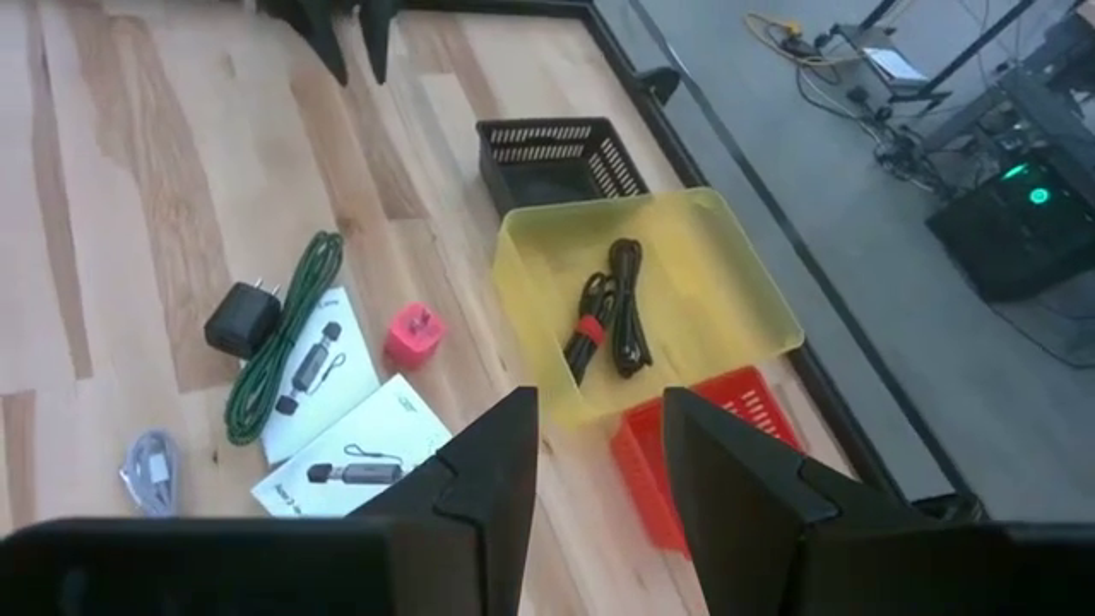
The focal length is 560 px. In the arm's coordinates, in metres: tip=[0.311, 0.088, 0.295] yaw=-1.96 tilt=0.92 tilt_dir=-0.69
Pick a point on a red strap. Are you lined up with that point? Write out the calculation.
Red strap: at (587, 327)
Where the gripper would land if lowered vertically: (394, 552)
Error right in the image ≈ 0.134 m
Error up in the image ≈ 0.181 m
Image right, in the arm's axes = (cos(yaw), sin(yaw)) = (cos(-1.96), sin(-1.96)) = (-0.379, -0.925)
Image up, in the arm's axes = (-sin(yaw), cos(yaw)) = (0.925, -0.379)
Move = error right * image right + error up * image up = 0.134 * (-0.379, -0.925) + 0.181 * (0.925, -0.379) = (0.117, -0.193) m
Goal = tip + move = (0.311, 0.088) + (0.117, -0.193) = (0.428, -0.105) m
Length of the move = sqrt(0.117^2 + (-0.193)^2) = 0.226 m
Lined up (within 0.02 m)? 0.226 >= 0.02, so no
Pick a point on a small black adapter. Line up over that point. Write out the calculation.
Small black adapter: at (242, 324)
Where the gripper would land if lowered vertically: (394, 552)
Error right in the image ≈ -0.120 m
Error up in the image ≈ 0.128 m
Image right, in the arm's axes = (cos(yaw), sin(yaw)) = (cos(-1.96), sin(-1.96)) = (-0.379, -0.925)
Image up, in the arm's axes = (-sin(yaw), cos(yaw)) = (0.925, -0.379)
Move = error right * image right + error up * image up = -0.120 * (-0.379, -0.925) + 0.128 * (0.925, -0.379) = (0.164, 0.062) m
Goal = tip + move = (0.311, 0.088) + (0.164, 0.062) = (0.475, 0.150) m
Length of the move = sqrt(0.164^2 + 0.062^2) = 0.175 m
Already lined up (within 0.02 m)? 0.175 >= 0.02, so no
